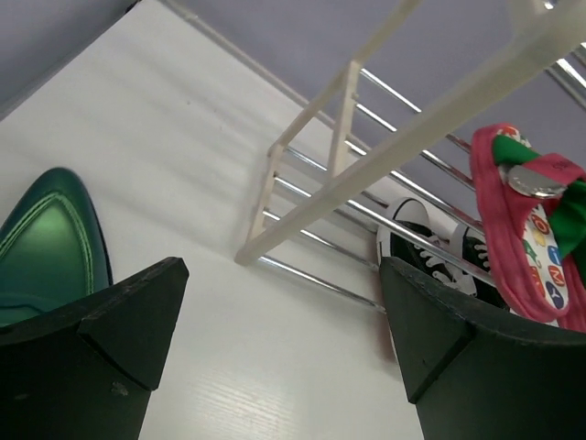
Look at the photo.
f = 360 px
How far does the teal-green dress shoe seen at (53,256) sit to either side of the jaws?
A. right: 19 centimeters
B. left: 19 centimeters

B.

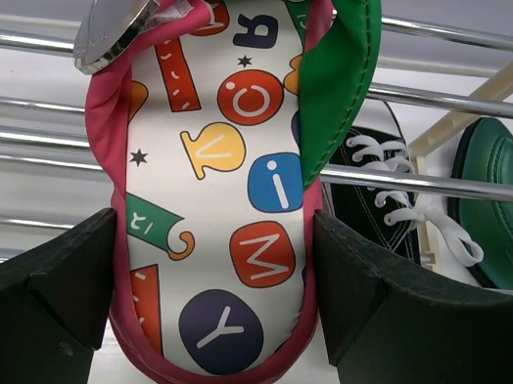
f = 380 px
How far does the teal-green dress shoe seen at (506,228) sit to either side of the jaws?
A. left: 26 centimeters
B. right: 26 centimeters

B.

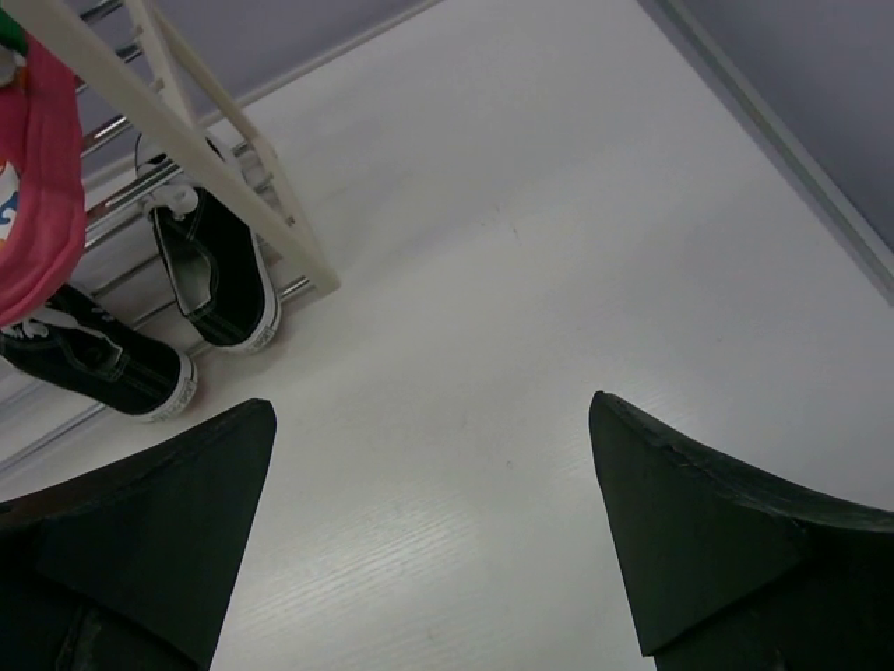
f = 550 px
How far does the black sneaker seen at (70,345) sit to either side of the jaws?
A. right: 28 centimeters
B. left: 28 centimeters

B.

